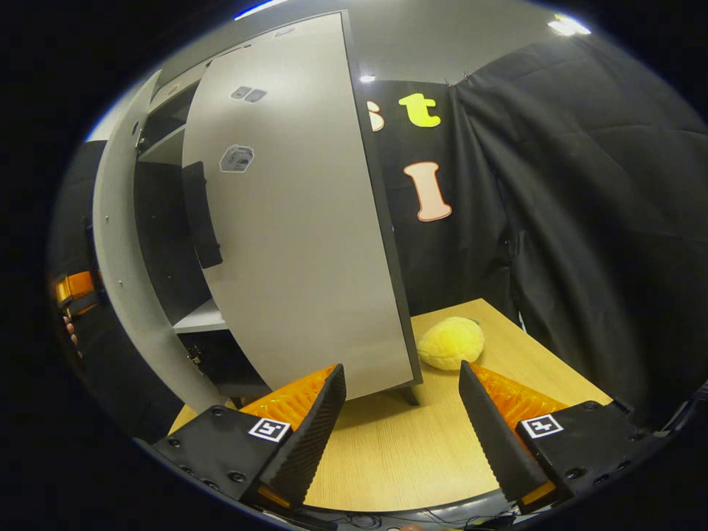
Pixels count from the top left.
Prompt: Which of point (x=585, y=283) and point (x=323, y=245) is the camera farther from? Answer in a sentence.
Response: Between point (x=585, y=283) and point (x=323, y=245), the greater distance from the camera belongs to point (x=585, y=283).

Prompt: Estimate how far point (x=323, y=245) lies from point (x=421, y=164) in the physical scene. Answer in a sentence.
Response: As the crow flies, point (x=421, y=164) to point (x=323, y=245) is 0.881 m.

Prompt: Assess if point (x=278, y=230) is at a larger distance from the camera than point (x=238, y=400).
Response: Nope.

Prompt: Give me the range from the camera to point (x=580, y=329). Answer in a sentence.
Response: From the viewpoint of this photo, point (x=580, y=329) is 0.520 m away.

